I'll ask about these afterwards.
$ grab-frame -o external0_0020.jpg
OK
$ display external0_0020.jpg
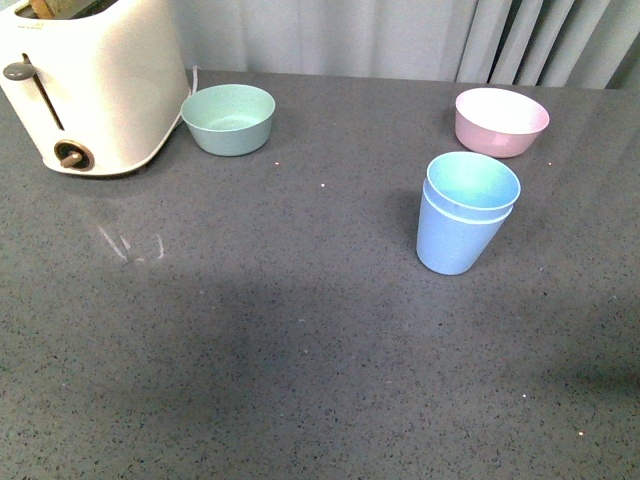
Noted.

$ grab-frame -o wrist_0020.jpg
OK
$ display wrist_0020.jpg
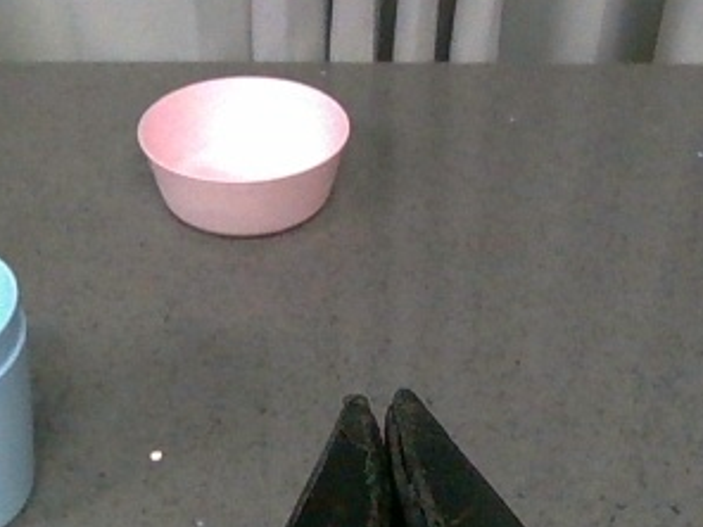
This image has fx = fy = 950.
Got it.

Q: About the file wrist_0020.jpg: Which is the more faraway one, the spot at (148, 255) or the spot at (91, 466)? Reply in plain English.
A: The spot at (148, 255) is the farther one.
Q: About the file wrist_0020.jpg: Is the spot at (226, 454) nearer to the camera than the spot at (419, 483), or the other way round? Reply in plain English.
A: Going with the spot at (419, 483).
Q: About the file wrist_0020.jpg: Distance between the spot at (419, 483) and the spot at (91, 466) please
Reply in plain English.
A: Around 33.0 centimeters.
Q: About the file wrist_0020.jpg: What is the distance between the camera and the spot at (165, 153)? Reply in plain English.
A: 54.9 centimeters from the camera.
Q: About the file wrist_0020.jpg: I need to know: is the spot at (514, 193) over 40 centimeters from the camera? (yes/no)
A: Yes
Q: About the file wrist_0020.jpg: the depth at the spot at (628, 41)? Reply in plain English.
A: Approximately 73.9 centimeters.
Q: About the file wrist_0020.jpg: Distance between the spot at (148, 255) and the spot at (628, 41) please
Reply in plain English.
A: Roughly 43.4 centimeters in a straight line.
